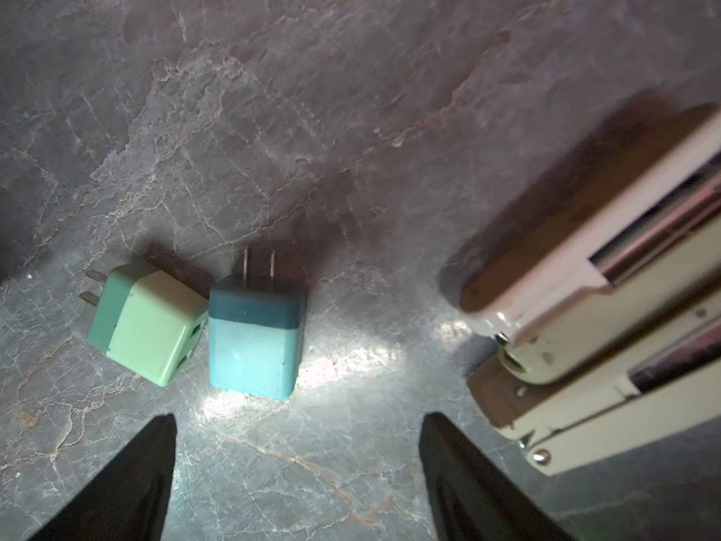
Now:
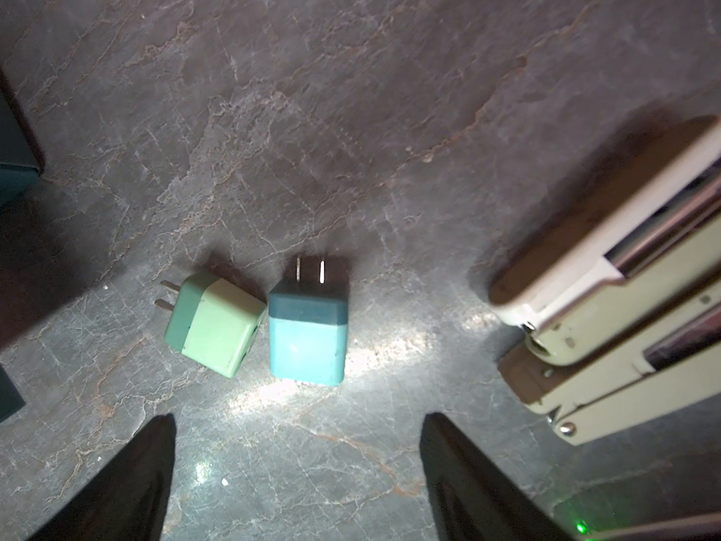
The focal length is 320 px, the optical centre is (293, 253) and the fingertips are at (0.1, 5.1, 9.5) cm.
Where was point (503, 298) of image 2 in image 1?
[476, 304]
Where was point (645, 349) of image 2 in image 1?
[630, 369]
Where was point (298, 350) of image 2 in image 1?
[241, 357]
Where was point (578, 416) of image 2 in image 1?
[554, 443]
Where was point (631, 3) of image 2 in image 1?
out of view
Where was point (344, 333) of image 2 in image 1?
[296, 339]
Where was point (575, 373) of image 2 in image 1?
[552, 393]
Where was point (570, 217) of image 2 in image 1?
[551, 215]
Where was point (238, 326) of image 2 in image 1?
[173, 326]
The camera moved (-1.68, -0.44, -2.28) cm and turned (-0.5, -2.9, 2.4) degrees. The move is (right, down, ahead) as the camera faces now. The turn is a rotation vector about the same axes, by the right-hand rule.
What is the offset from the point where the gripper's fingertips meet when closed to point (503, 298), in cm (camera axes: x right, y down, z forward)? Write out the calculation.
In image 1: (476, 304)
Lens distortion: small
With the camera's turn undone = (476, 304) rotated by (0.5, 2.9, -2.4) degrees = (500, 294)
Parallax in y = 294 - 298 = -4 px, too small to triangulate
Depth ~ 14.8 cm
Right of the camera ~ 9.7 cm
Down from the camera ~ 1.9 cm
From the fingertips = (right, down, depth) - fingertips = (9.7, 1.9, 14.8) - (0.1, 5.1, 9.5) = (9.6, -3.2, 5.3) cm
Would the fingertips close on that exact spot? no
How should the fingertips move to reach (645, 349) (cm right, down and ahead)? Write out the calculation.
In image 1: (630, 369)
Lens distortion: small
With the camera's turn undone = (630, 369) rotated by (0.5, 2.9, -2.4) degrees = (670, 357)
Parallax in x = 670 - 645 = 25 px
Pixels from centre = 670 - 293 = 377 px
Depth = (focal length * move right - pixels from centre * move ahead) / parallax = (320 * (-1.68) - 377 * (-2.28)) / 25 = (-537.6 - (-859.56)) / 25 = 321.96 / 25 = 12.9 cm
Right of the camera ~ 14.2 cm
Down from the camera ~ 3.7 cm
From the fingertips = (right, down, depth) - fingertips = (14.2, 3.7, 12.9) - (0.1, 5.1, 9.5) = (14.1, -1.4, 3.4) cm
Would the fingertips close on that exact spot? no
